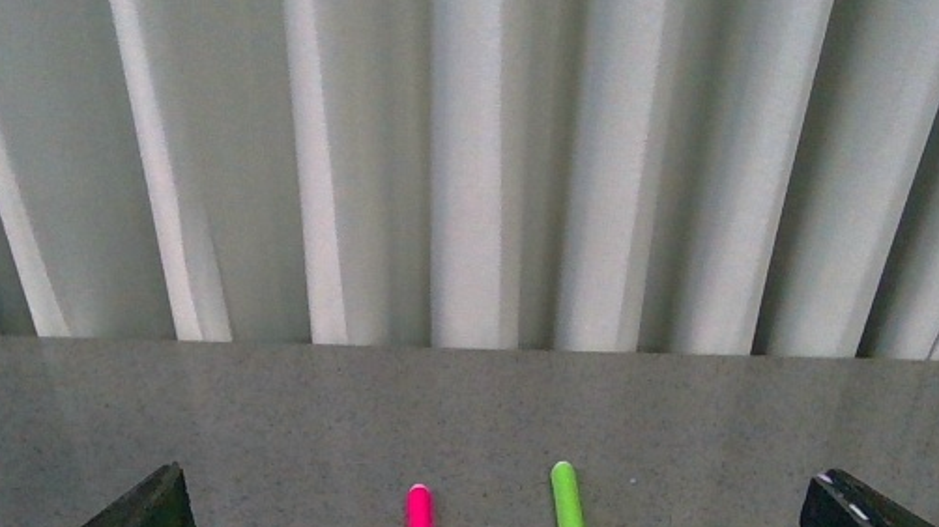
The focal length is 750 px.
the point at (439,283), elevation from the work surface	5.5cm
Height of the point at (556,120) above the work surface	19.4cm
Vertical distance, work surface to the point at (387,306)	2.6cm
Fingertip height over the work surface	26.6cm
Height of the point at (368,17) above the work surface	27.3cm
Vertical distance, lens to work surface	33.3cm
